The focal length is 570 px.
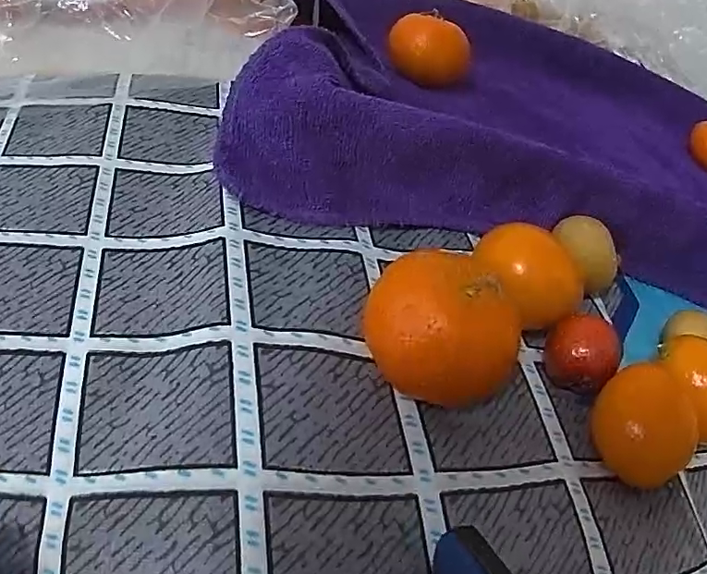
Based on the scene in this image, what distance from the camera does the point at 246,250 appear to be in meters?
0.16

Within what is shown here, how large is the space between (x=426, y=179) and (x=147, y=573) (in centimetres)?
14.1

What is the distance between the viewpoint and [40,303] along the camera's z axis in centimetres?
13.4

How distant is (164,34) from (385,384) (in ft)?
0.65

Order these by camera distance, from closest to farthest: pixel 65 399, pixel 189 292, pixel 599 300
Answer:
1. pixel 65 399
2. pixel 189 292
3. pixel 599 300

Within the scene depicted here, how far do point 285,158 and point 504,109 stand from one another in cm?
15.9

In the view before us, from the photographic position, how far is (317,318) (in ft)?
0.50

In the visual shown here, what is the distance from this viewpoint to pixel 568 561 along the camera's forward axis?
0.388ft

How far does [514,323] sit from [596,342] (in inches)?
1.27

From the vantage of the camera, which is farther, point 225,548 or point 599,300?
point 599,300

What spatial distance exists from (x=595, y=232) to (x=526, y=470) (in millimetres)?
86

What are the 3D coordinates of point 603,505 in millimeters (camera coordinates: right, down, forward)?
(69, 53, 132)

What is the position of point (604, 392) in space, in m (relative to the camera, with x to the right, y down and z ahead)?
(0.069, 0.025, 0.141)

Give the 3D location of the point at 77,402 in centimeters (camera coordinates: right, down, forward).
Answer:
(-6.3, 2.6, 11.7)

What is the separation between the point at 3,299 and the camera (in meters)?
0.13

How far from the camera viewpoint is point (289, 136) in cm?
17.0

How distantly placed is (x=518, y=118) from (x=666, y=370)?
0.568 feet

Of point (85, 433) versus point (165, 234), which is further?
point (165, 234)

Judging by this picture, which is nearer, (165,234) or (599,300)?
(165,234)

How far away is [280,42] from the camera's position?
184mm

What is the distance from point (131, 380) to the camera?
0.12 m

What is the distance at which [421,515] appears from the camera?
4.69 inches

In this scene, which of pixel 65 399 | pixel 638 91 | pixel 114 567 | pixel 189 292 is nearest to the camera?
pixel 114 567
